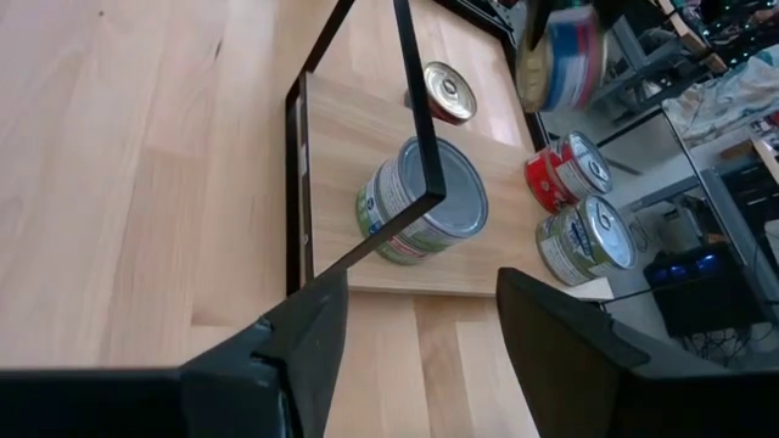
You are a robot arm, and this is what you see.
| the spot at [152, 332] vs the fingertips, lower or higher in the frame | Lower |
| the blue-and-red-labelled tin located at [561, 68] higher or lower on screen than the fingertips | Higher |
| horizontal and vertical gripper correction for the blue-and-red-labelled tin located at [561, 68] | Right by 12.4 centimeters, up by 5.6 centimeters |
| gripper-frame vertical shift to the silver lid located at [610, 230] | Down by 10.6 centimeters |
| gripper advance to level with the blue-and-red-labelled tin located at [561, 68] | 23.4 centimeters |
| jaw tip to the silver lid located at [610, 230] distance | 38.6 centimeters |
